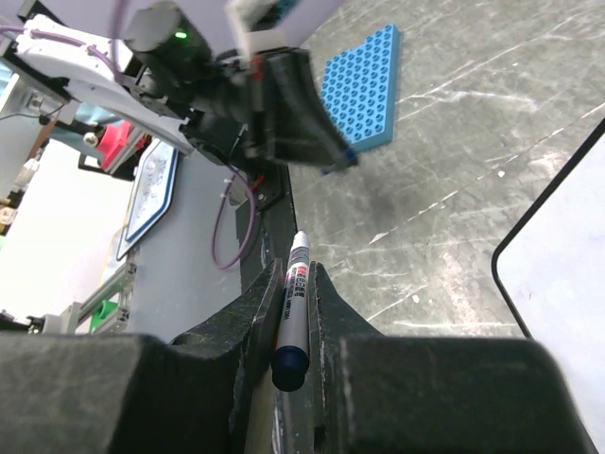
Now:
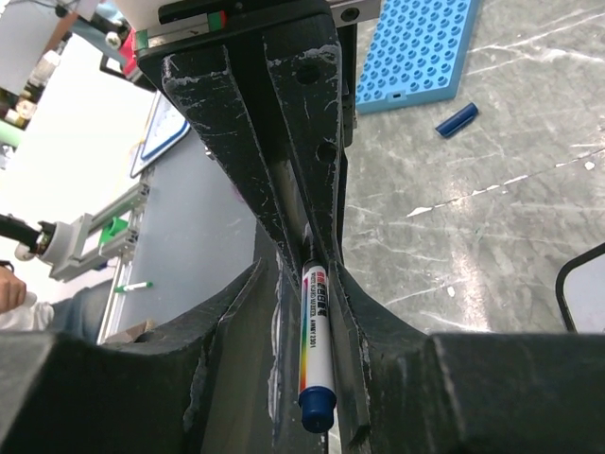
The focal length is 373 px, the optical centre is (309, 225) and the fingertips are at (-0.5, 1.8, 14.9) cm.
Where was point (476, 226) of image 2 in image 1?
[426, 239]
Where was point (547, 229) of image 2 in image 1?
[480, 229]
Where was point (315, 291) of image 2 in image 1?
[294, 280]
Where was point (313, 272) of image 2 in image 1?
[295, 267]
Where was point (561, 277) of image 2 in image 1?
[494, 264]
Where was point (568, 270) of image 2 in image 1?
[497, 257]
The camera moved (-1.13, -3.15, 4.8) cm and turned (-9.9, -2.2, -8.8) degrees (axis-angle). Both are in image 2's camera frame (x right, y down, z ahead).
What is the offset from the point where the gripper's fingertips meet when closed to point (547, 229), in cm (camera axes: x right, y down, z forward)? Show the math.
In image 1: (480, 229)
Lens distortion: small
With the camera's turn undone = (480, 229) rotated by (9.9, 2.2, 8.8) degrees = (501, 192)
Disparity in x = 501 - 547 = -46 px
Pixels from centre = 501 - 309 = 192 px
Depth = (focal length × move right - pixels from centre × move ahead) / disparity = (373 × (-1.13) - 192 × 4.8) / (-46) = (-421.49 - 921.6) / (-46) = -1343.09 / (-46) = 29.2 cm
Right of the camera ≈ 18.9 cm
Down from the camera ≈ 0.3 cm
Offset = (right, down, depth) - fingertips = (18.9, 0.3, 29.2) - (-0.5, 1.8, 14.9) = (19.4, -1.5, 14.3) cm
If I closed now, would that point be between the fingertips? no
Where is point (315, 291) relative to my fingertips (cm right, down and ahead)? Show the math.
In image 1: (294, 280)
Lens distortion: small
With the camera's turn undone = (294, 280) rotated by (9.9, 2.2, 8.8) degrees = (305, 214)
Disparity in y = 214 - 291 = -77 px
Pixels from centre = 214 - 225 = -11 px
Depth = (focal length × move down - pixels from centre × move ahead) / disparity = (373 × (-3.15) - (-11) × 4.8) / (-77) = (-1174.95 - (-52.8)) / (-77) = -1122.15 / (-77) = 14.6 cm
Right of the camera = (x - centre x) × depth / focal length = (315 - 309) × 14.6 / 373 = 0.2 cm
Down from the camera = (y - centre y) × depth / focal length = (291 - 225) × 14.6 / 373 = 2.6 cm
Offset = (right, down, depth) - fingertips = (0.2, 2.6, 14.6) - (-0.5, 1.8, 14.9) = (0.7, 0.8, -0.3) cm
If I closed now, would that point be between the fingertips? yes
